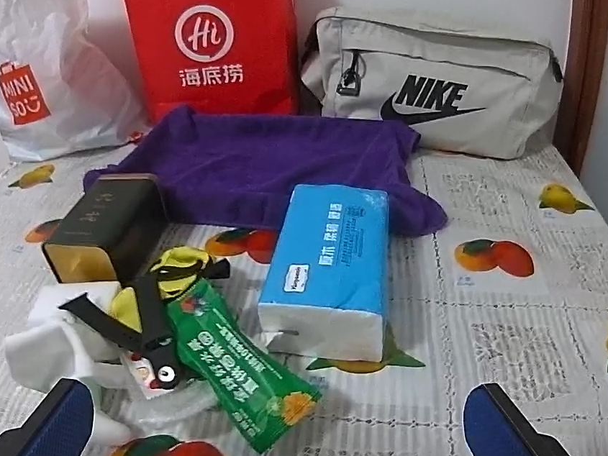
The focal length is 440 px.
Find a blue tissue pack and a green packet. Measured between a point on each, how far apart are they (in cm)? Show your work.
Blue tissue pack: pixel (330, 265), depth ≈ 32.0 cm
Green packet: pixel (247, 366), depth ≈ 28.0 cm
Offset in the image plane ≈ 8.6 cm
Depth offset = 32.0 - 28.0 = 4.0 cm
Straight-line distance = sqrt(offset in the image plane^2 + depth offset^2) = sqrt(8.6^2 + 4.0^2) = 9.5 cm
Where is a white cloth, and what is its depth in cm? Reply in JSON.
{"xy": [52, 344], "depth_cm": 27.8}
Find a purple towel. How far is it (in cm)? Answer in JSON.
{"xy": [276, 161], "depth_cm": 56.0}
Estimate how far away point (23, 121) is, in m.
0.579
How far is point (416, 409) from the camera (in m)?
0.285
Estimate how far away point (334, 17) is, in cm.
54.0
